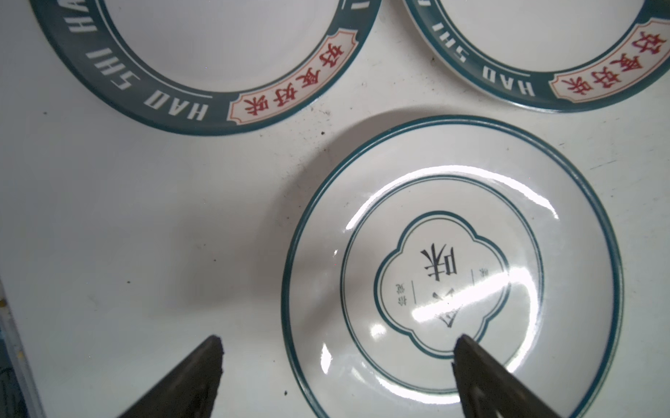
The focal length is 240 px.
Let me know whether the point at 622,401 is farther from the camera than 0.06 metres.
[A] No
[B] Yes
[B] Yes
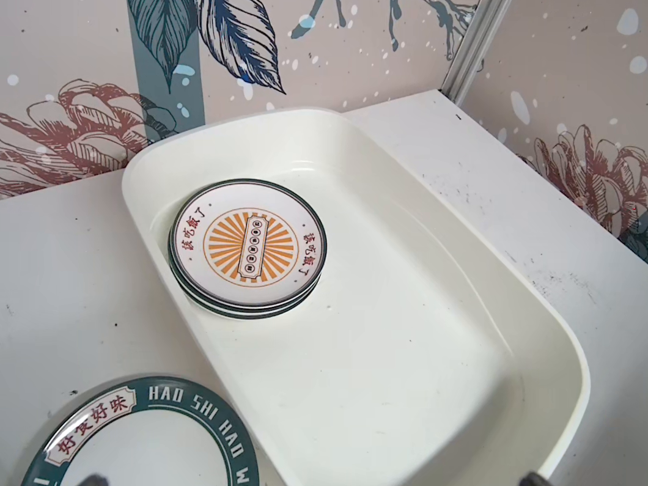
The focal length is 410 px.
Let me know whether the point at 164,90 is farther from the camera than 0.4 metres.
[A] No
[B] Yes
[B] Yes
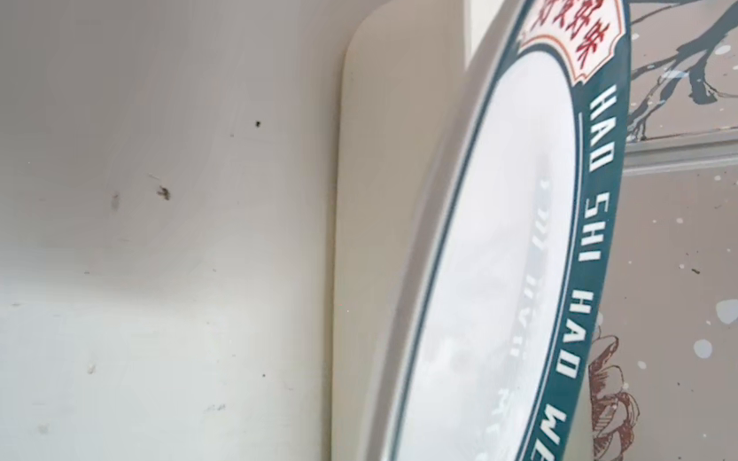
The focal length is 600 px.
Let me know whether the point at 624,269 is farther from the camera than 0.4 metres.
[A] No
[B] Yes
[B] Yes
